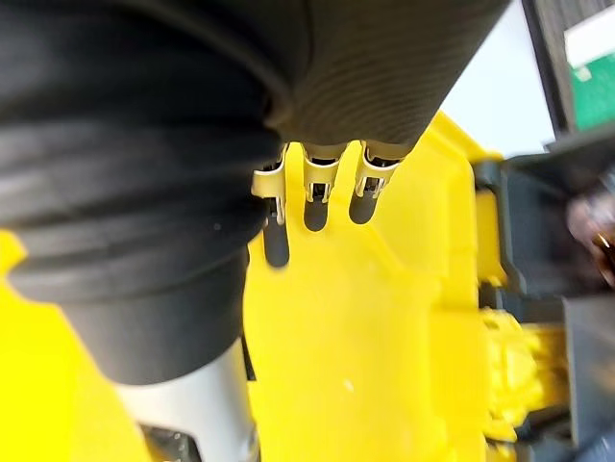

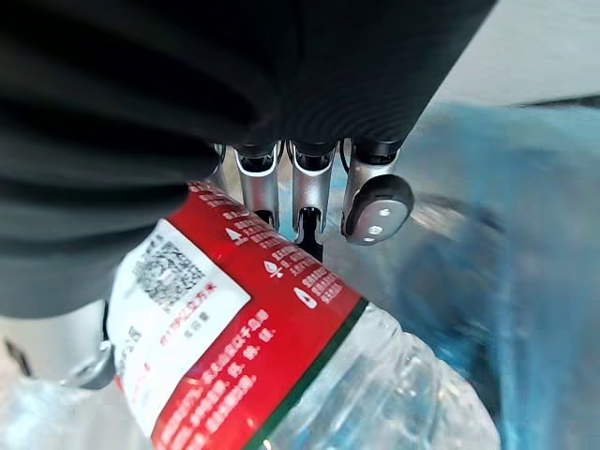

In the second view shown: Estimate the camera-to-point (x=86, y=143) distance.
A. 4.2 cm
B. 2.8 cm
A
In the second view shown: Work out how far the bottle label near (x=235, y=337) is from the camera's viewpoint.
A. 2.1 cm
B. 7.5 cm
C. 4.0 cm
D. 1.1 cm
B
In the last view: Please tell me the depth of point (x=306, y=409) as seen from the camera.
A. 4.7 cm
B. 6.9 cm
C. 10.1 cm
B
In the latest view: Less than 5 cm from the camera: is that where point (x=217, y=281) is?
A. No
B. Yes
A
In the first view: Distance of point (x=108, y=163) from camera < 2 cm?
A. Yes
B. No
B
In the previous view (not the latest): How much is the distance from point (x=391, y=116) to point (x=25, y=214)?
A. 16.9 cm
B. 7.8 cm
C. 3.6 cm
B
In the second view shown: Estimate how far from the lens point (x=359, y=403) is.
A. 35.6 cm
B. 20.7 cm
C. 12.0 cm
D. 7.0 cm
D
